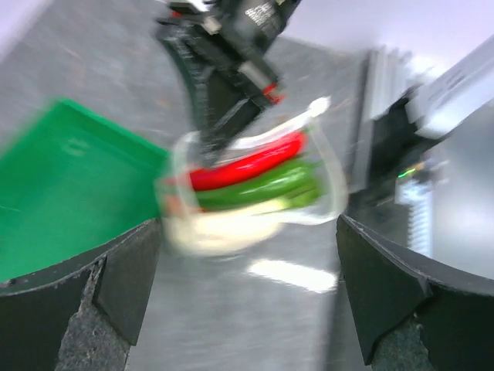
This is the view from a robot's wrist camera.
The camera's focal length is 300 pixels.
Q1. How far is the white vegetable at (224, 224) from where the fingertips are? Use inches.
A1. 5.9

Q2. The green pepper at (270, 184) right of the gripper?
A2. Yep.

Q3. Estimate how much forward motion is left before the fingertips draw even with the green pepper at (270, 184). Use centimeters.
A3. 11.4

